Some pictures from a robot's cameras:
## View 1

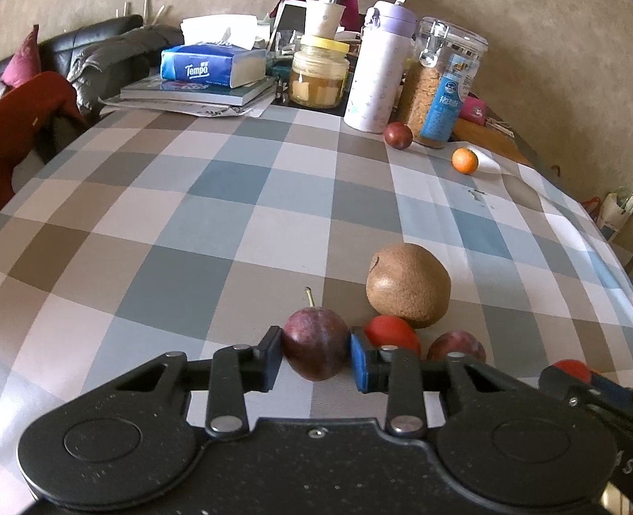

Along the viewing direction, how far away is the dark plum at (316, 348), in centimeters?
around 13.1 centimetres

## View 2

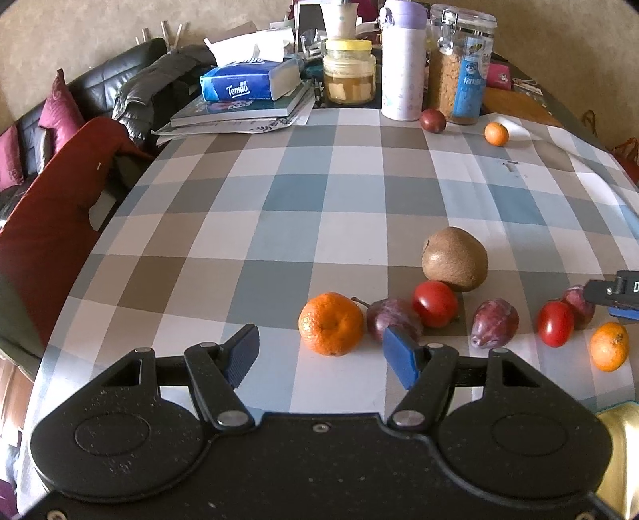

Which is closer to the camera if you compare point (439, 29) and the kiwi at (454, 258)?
the kiwi at (454, 258)

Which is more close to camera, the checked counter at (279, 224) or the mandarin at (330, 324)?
the mandarin

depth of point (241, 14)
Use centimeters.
around 107.9 centimetres

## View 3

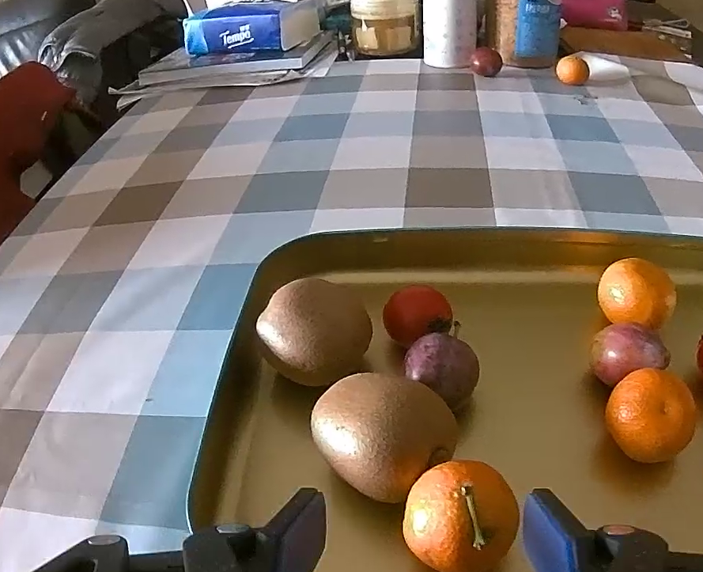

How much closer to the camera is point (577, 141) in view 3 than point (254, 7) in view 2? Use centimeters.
56.4 centimetres

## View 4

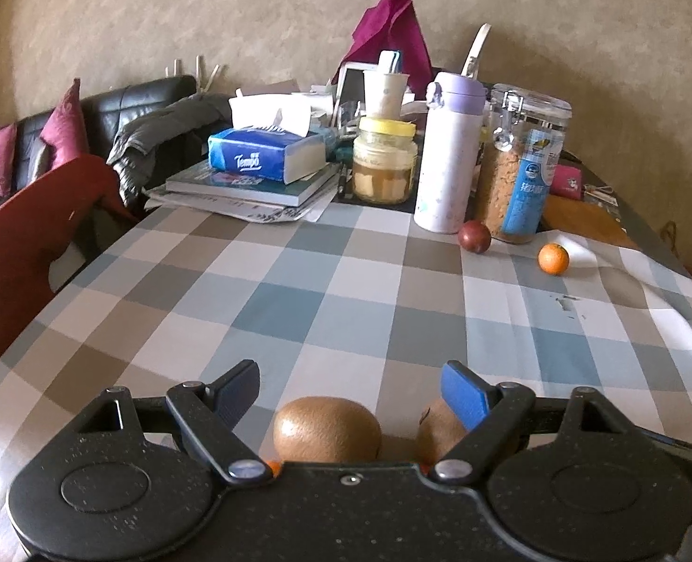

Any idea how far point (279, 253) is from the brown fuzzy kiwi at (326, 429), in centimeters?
around 23.5 centimetres

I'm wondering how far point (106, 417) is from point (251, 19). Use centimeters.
around 170.3 centimetres

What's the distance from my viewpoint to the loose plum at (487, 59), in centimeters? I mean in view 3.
around 62.0 centimetres

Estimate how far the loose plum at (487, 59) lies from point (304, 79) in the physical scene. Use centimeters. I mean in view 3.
around 21.0 centimetres

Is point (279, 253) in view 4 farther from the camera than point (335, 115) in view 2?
no

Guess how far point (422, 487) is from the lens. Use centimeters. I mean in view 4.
around 5.5 centimetres

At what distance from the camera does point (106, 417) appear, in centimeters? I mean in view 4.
around 7.5 centimetres

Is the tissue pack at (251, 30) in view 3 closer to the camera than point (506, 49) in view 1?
yes

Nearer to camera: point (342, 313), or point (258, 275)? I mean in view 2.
point (342, 313)

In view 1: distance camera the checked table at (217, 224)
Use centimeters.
around 22.4 centimetres

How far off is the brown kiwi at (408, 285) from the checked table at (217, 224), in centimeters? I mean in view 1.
around 14.5 centimetres

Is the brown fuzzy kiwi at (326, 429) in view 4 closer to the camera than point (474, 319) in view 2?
yes

